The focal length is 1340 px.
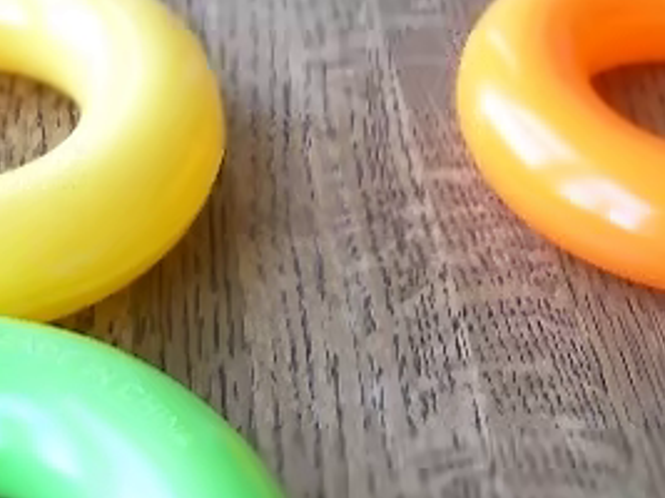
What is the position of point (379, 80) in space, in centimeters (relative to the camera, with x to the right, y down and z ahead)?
(0.8, -3.0, 24.5)

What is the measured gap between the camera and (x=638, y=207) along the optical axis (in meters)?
0.188

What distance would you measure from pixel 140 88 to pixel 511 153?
5.7cm

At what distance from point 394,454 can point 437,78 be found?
9.5 cm

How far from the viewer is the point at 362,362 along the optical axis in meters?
0.185

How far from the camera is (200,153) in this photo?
0.201 meters

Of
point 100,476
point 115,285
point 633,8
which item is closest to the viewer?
point 100,476

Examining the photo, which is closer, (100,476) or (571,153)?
(100,476)

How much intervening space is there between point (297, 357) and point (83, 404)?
4.8 centimetres

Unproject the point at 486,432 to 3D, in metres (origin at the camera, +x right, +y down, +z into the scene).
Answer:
(0.020, 0.024, 0.175)

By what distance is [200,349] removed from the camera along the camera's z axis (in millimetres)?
186

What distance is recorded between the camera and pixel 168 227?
0.630 ft

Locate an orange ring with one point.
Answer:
[571, 165]

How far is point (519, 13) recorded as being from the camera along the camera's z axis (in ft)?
0.729

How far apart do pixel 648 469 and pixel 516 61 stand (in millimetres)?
71

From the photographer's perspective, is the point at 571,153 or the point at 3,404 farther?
the point at 571,153

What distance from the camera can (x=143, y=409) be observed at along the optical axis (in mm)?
142

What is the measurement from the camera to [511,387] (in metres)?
0.181
